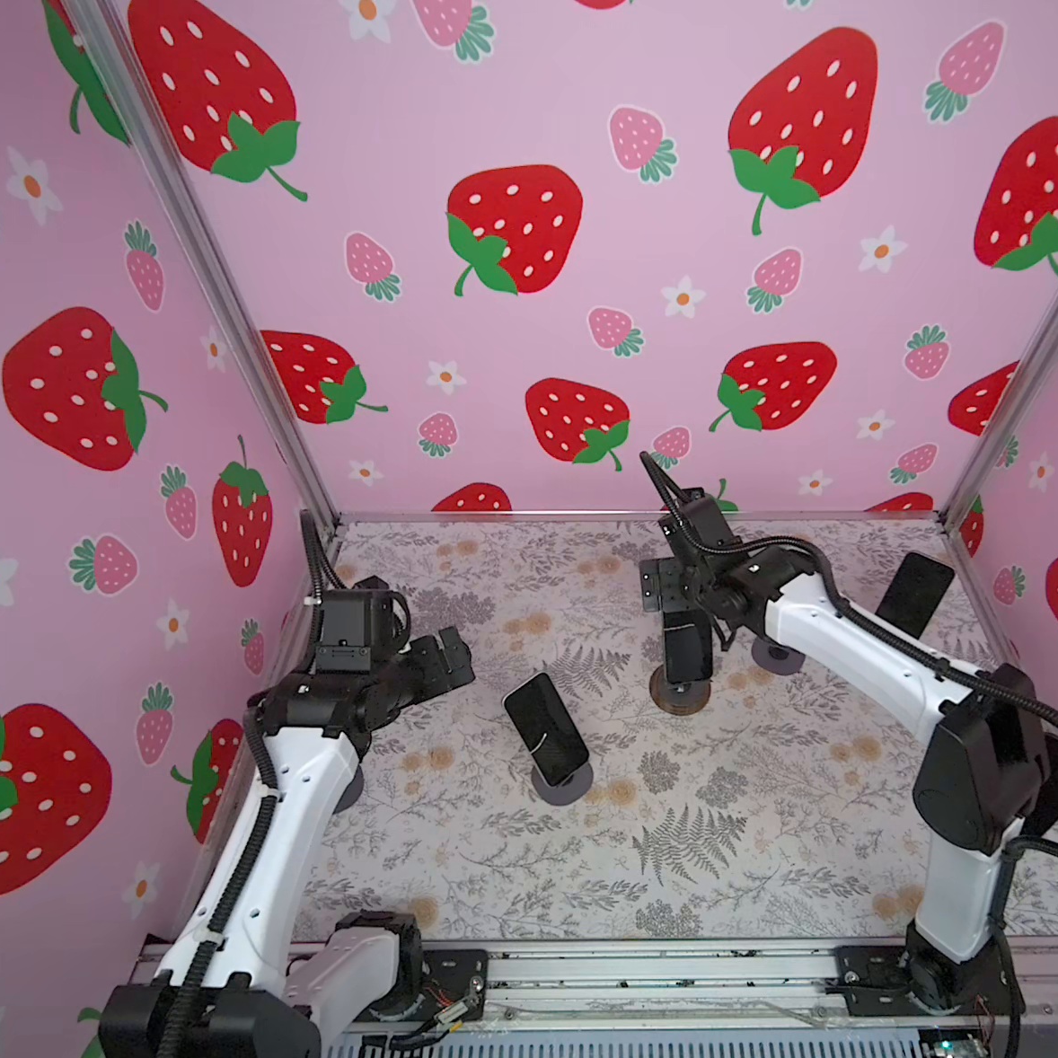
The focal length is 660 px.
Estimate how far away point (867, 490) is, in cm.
124.3
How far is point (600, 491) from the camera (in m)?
1.23
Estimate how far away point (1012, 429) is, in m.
1.09
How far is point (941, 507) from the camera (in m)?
1.27
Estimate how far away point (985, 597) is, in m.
1.18
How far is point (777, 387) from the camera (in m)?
1.07
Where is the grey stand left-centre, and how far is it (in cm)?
(563, 793), 89.9 cm
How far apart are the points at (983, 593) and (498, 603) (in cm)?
86.7
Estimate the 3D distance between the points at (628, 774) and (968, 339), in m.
0.84
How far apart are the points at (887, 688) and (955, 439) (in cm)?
78.7
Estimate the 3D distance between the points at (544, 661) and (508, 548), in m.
0.26
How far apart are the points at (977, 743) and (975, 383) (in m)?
0.81
